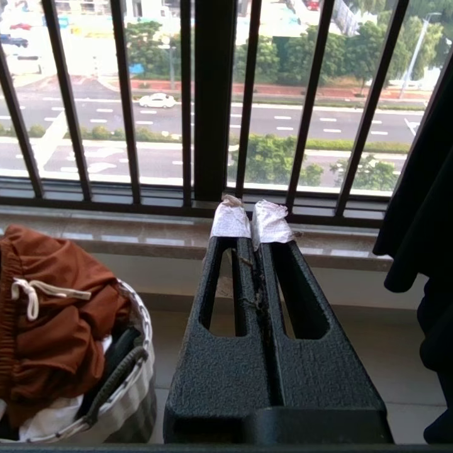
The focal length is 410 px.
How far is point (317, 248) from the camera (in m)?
1.024
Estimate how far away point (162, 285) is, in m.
1.149
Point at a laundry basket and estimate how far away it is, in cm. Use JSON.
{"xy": [119, 420], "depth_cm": 70.7}
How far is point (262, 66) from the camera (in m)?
0.827
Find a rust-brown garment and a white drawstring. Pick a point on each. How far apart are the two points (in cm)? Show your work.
Rust-brown garment: at (46, 365), depth ≈ 63.3 cm
White drawstring: at (32, 285), depth ≈ 67.4 cm
Gap across the image ≈ 12.5 cm
Depth gap = 67.4 − 63.3 = 4.1 cm
Straight-line distance = √(gap across the image² + depth gap²) = √(12.5² + 4.1²) = 13.2 cm
